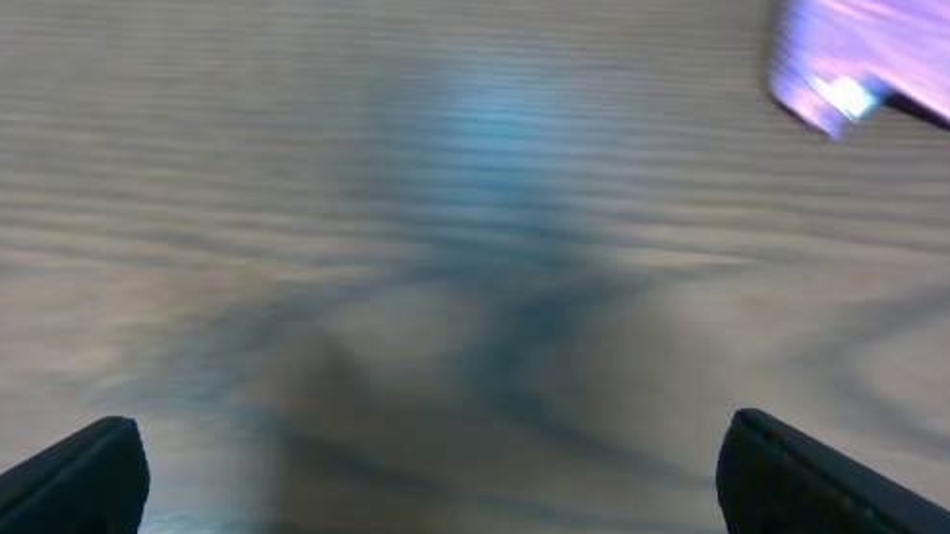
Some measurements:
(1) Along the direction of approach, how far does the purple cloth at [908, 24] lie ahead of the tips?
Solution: about 8.1 inches
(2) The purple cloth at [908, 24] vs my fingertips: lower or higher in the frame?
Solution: higher
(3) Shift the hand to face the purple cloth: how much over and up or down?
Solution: right by 8.2 inches / up by 1.2 inches
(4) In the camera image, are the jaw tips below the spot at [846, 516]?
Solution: no
